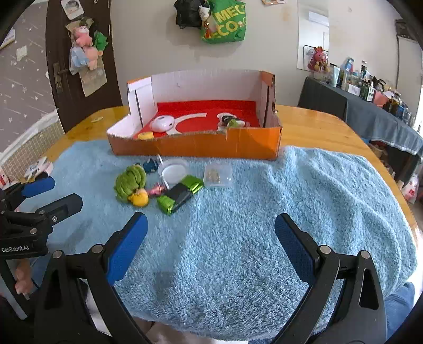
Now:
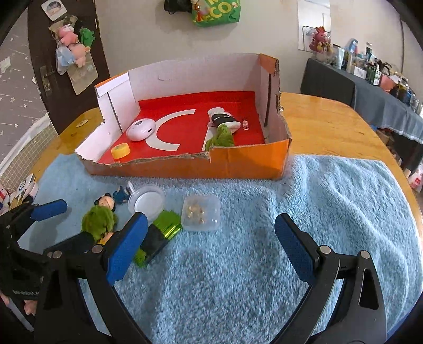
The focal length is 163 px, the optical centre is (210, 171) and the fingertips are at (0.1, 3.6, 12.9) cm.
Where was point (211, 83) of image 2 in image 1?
[220, 92]
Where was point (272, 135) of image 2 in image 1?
[269, 127]
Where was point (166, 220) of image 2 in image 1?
[191, 180]
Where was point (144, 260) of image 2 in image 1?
[172, 208]
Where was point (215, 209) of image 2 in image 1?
[228, 174]
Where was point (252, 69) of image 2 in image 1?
[254, 83]
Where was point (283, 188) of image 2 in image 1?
[277, 165]
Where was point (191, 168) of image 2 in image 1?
[209, 147]
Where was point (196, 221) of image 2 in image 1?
[214, 181]
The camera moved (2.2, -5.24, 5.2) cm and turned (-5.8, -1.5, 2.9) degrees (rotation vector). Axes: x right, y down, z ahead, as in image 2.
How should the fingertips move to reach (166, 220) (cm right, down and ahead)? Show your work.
Match in image 1: (191, 180)
Lens distortion: small
Without the rotation = (191, 180) rotated by (5.8, 1.5, -2.9) degrees = (195, 164)
Parallax in y = 164 − 220 = -56 px
Pixels from centre = 164 − 171 = -7 px
Depth = (focal length × move down − pixels from centre × move ahead) ÷ parallax = (163 × (-5.24) − (-7) × 5.2) ÷ (-56) = (-854.12 − (-36.4)) ÷ (-56) = -817.72 ÷ (-56) = 14.6 cm
Right of the camera ≈ -4.2 cm
Down from the camera ≈ 4.7 cm
From the fingertips = (right, down, depth) − fingertips = (-4.2, 4.7, 14.6) − (0.1, 3.6, 12.9) = (-4.3, 1.1, 1.7) cm
Would the fingertips close on that exact spot? maybe
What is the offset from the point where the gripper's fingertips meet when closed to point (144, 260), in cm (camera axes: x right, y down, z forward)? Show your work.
Match in image 1: (172, 208)
Lens distortion: too large to triangulate
Estimated depth ≈ 11.4 cm
Right of the camera ≈ -5.6 cm
Down from the camera ≈ 7.5 cm
From the fingertips = (right, down, depth) − fingertips = (-5.6, 7.5, 11.4) − (0.1, 3.6, 12.9) = (-5.7, 3.9, -1.5) cm
Would the fingertips close on that exact spot? no
